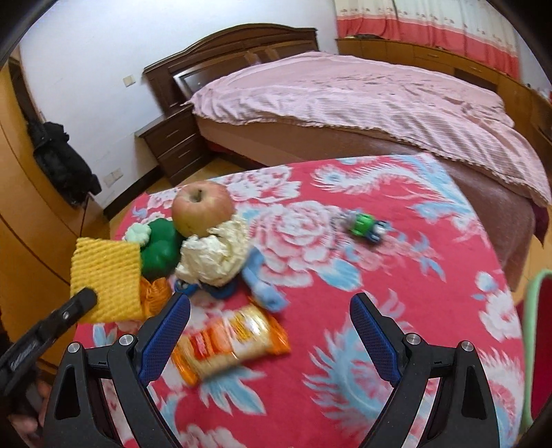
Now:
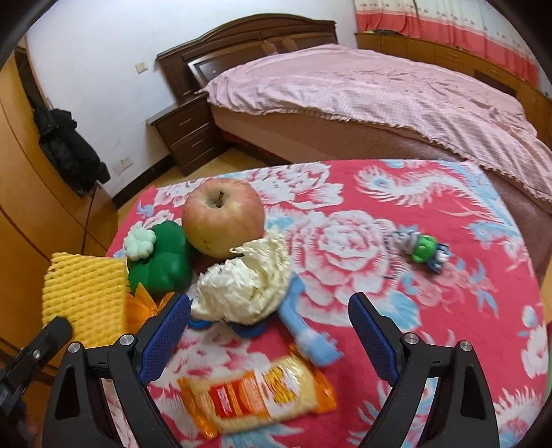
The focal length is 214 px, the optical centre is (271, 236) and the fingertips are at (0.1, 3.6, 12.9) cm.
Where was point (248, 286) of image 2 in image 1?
[218, 252]
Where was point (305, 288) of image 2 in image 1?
[265, 260]
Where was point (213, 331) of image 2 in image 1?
[195, 297]
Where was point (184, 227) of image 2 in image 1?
[173, 220]
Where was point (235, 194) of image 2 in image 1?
[210, 191]
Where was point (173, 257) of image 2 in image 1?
[165, 244]
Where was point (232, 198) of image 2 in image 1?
[208, 194]
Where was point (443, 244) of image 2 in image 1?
[382, 221]
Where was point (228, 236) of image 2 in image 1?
[205, 221]
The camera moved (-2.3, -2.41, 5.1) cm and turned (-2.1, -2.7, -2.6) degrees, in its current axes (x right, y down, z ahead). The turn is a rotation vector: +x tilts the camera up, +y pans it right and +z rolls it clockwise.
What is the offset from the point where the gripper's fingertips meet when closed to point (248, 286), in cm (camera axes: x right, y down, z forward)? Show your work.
Match in image 1: (218, 252)
Lens distortion: small
With the camera's turn undone = (218, 252) rotated by (2.1, 2.7, 2.6) degrees = (228, 242)
Parallax in y = 242 - 286 = -44 px
Pixels from centre = 242 - 236 = 6 px
Depth = (focal length * move down - pixels from centre * move ahead) / parallax = (214 * (-2.41) - 6 * 5.1) / (-44) = (-515.74 - 30.6) / (-44) = -546.34 / (-44) = 12.4 cm
Right of the camera = (x - centre x) * depth / focal length = (248 - 271) * 12.4 / 214 = -1.3 cm
Down from the camera = (y - centre y) * depth / focal length = (286 - 236) * 12.4 / 214 = 2.9 cm
Offset = (right, down, depth) - fingertips = (-1.3, 2.9, 12.4) - (0.1, 3.6, 12.9) = (-1.4, -0.7, -0.5) cm
If I closed now, would that point be between the fingertips? yes
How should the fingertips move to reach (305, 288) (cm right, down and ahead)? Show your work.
Match in image 1: (265, 260)
Lens distortion: small
With the camera's turn undone = (265, 260) rotated by (2.1, 2.7, 2.6) degrees = (274, 252)
Parallax in y = 252 - 288 = -36 px
Pixels from centre = 252 - 236 = 16 px
Depth = (focal length * move down - pixels from centre * move ahead) / parallax = (214 * (-2.41) - 16 * 5.1) / (-36) = (-515.74 - 81.6) / (-36) = -597.34 / (-36) = 16.6 cm
Right of the camera: about 2.8 cm
Down from the camera: about 4.2 cm
Offset = (right, down, depth) - fingertips = (2.8, 4.2, 16.6) - (0.1, 3.6, 12.9) = (2.7, 0.6, 3.7) cm
If I closed now, would that point be between the fingertips? no
